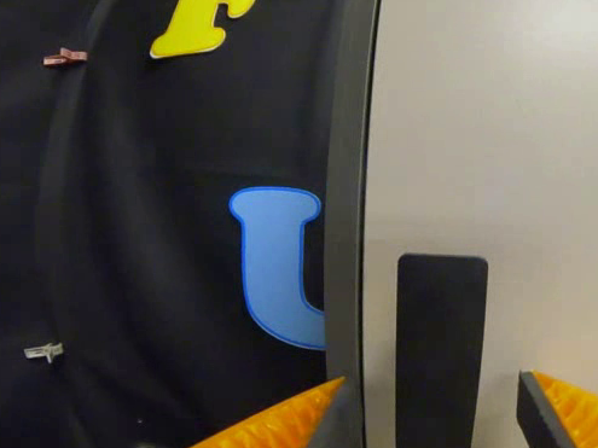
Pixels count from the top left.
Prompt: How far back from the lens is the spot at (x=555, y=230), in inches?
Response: roughly 5.2in

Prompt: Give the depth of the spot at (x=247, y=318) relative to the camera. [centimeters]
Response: roughly 65.9cm

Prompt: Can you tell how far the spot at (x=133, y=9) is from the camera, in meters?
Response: roughly 0.754m

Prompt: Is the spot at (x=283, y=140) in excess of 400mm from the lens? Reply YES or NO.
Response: YES

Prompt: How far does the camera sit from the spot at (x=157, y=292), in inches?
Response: roughly 27.3in

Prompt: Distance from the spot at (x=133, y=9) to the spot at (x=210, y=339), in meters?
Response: roughly 0.834m

